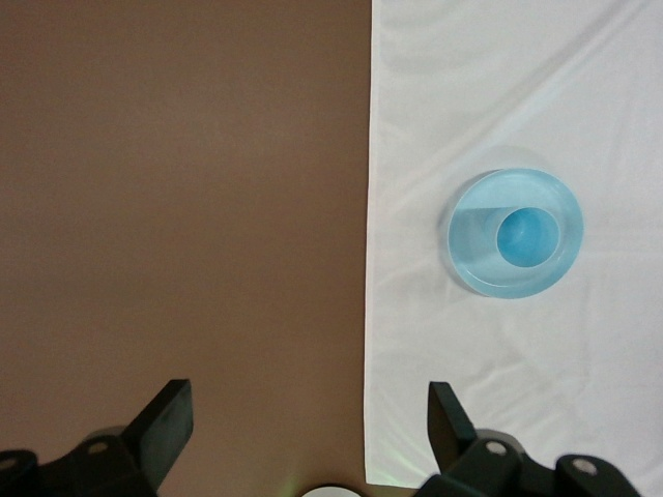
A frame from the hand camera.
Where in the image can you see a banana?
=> No banana in view
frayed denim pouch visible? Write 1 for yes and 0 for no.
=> 0
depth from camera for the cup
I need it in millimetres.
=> 534
